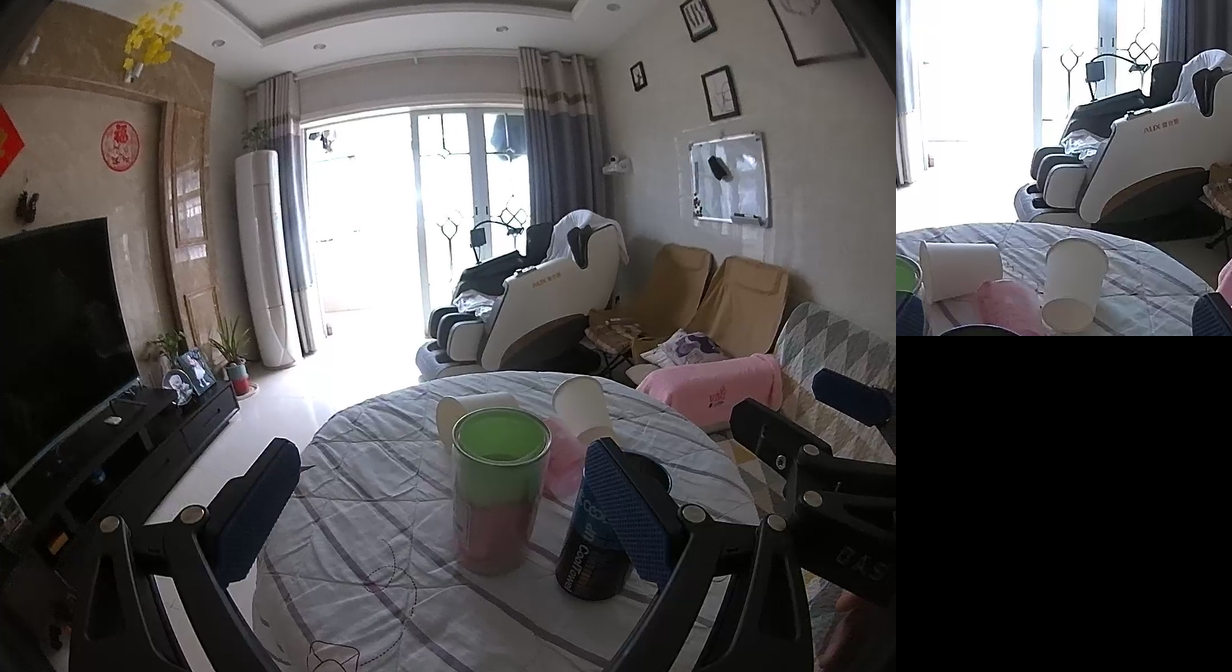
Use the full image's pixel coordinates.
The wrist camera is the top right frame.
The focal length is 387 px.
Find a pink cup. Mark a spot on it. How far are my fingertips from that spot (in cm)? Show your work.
Where the fingertips would meet: pixel (1059, 302), depth ≈ 12.9 cm
Pink cup: pixel (1010, 308), depth ≈ 34.3 cm
Ahead = object depth − fingertip depth = 34.3 − 12.9 = 21.4 cm
Right of the fingertips ≈ -4.3 cm
Down from the fingertips ≈ 6.7 cm
Straight-line distance = √(ahead² + right² + down²) = √(21.4² + (-4.3)² + 6.7²) = 22.8 cm
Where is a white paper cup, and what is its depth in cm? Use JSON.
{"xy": [959, 270], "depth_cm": 42.8}
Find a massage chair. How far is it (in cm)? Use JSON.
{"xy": [1144, 155], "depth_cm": 182.6}
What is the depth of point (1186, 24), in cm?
241.9
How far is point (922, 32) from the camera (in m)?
2.881
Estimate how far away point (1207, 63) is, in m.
2.059
